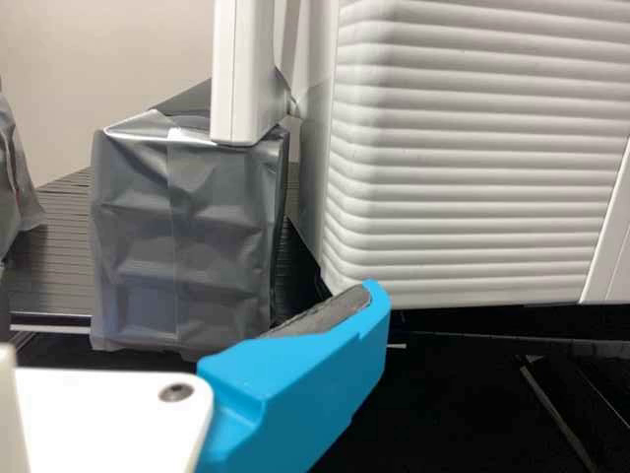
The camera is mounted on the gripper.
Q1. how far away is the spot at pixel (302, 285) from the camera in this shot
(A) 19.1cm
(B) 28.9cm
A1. B

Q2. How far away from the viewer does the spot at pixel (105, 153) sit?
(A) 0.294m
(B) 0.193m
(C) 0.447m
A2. B

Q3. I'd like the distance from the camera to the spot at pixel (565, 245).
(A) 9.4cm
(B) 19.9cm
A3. B

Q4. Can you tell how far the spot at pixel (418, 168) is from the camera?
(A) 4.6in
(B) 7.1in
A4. B

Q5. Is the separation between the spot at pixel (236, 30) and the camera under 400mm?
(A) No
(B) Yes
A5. B

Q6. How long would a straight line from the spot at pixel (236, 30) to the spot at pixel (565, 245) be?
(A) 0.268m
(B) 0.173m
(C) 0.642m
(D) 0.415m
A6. B

